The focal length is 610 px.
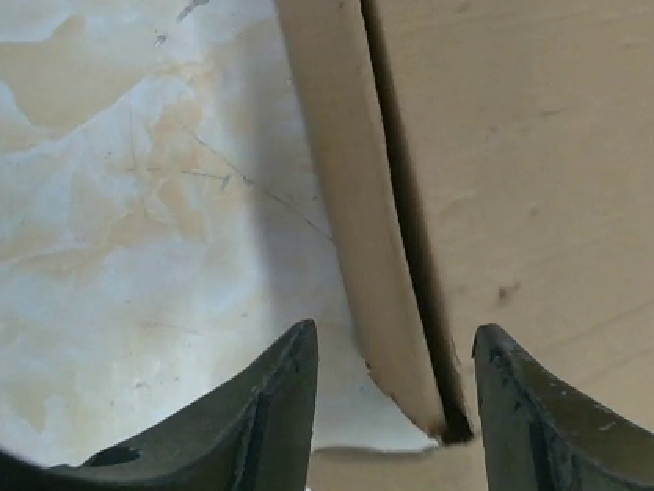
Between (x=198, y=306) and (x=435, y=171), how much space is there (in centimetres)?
10.0

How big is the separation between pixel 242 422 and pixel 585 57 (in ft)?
0.464

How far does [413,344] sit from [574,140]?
0.247 ft

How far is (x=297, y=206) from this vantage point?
0.720 ft

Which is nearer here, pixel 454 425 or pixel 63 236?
pixel 454 425

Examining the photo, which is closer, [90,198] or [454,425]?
[454,425]

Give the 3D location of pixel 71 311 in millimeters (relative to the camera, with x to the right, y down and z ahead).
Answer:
(-80, 21, 202)

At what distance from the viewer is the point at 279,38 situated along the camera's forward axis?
20.6cm

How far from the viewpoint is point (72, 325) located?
0.202 meters

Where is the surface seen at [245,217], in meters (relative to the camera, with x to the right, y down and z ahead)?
(-0.027, -0.010, 0.214)

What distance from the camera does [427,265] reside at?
0.163 meters

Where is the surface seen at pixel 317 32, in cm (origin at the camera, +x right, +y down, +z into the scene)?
(-0.2, -5.9, 17.3)

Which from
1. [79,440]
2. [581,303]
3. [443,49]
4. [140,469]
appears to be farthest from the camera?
[79,440]

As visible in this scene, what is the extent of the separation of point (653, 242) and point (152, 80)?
0.165 metres

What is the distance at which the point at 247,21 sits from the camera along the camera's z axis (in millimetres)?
202

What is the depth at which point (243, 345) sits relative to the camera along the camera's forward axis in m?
0.223

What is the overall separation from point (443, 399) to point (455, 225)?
0.053 metres

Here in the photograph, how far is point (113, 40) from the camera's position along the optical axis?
191 millimetres

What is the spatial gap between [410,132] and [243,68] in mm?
75

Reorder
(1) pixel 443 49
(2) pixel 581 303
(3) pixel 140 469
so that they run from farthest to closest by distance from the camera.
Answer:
(2) pixel 581 303 → (1) pixel 443 49 → (3) pixel 140 469

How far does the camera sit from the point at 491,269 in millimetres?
167

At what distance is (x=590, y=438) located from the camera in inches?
3.04

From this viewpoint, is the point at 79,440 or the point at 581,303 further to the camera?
the point at 79,440
